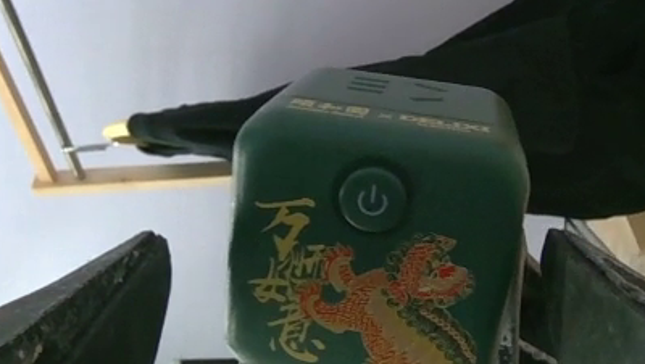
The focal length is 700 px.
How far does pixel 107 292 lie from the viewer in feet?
0.38

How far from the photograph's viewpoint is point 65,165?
73.2 centimetres

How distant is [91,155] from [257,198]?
64.4cm

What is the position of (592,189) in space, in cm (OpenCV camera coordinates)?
(19.5, 0.5, 49.0)

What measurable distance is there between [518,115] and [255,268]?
33.1 centimetres

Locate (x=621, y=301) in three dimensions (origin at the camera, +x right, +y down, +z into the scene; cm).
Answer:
(4.5, 1.8, 10.2)

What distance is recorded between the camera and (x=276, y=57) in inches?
32.00

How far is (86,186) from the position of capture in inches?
27.97

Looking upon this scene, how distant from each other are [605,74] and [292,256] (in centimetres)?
47.2

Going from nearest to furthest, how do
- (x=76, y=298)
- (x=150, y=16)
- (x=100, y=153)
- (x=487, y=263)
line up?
1. (x=76, y=298)
2. (x=487, y=263)
3. (x=100, y=153)
4. (x=150, y=16)

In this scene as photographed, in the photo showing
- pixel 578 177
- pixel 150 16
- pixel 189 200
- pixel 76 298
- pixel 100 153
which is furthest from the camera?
pixel 189 200

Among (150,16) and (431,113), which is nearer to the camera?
(431,113)

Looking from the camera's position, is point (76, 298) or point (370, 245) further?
point (370, 245)

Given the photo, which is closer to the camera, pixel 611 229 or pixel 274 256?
pixel 274 256

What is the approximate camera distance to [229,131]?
1.493 feet

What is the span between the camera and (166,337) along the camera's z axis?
3.021 ft

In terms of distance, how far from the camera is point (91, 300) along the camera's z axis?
0.11 metres

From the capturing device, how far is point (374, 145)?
12.6cm

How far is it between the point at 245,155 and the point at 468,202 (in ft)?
0.14

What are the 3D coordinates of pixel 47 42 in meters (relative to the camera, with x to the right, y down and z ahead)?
(-0.312, -0.160, 0.811)

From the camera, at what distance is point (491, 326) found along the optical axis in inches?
5.24

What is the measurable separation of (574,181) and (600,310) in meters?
0.40

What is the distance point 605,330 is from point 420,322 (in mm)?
38
